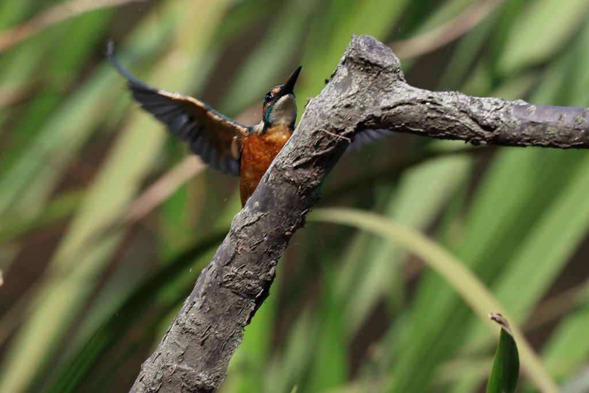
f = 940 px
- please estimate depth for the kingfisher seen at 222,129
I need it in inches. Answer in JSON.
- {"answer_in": 25.1}
